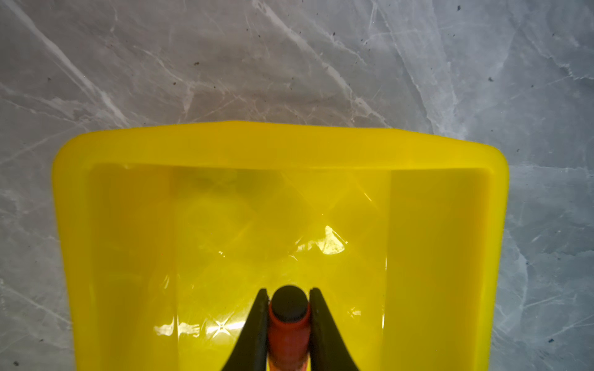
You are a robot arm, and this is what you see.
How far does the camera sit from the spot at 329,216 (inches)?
6.4
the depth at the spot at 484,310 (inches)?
4.1
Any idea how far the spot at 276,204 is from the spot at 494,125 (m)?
0.203
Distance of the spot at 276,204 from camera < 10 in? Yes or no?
yes
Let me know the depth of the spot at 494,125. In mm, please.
183
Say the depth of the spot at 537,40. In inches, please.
7.2
